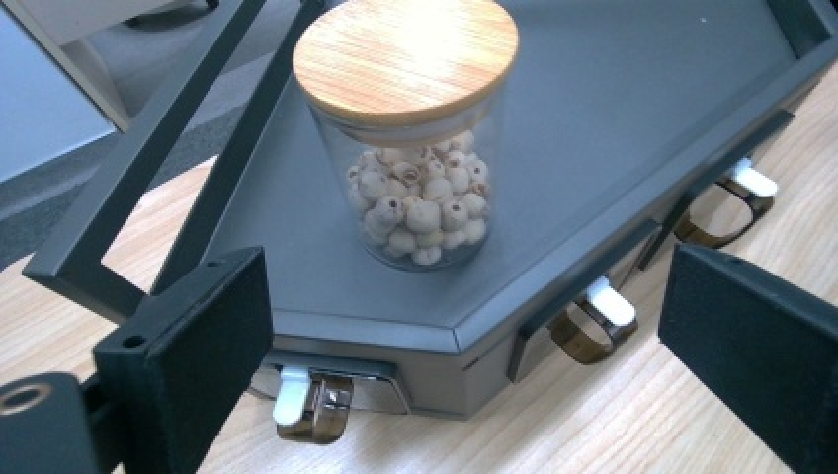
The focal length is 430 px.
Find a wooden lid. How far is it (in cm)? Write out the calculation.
Location: (400, 62)
Edge pixels: (295, 64), (510, 64)
Apparent span = 510 - 295 = 215 px
Actual span ≈ 6.9 cm
Distance = focal length × actual span / apparent span = 430 × 6.9 / 215 = 13.8 cm
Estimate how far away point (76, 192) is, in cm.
143.6
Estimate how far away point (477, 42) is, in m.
0.138
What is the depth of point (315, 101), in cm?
13.1
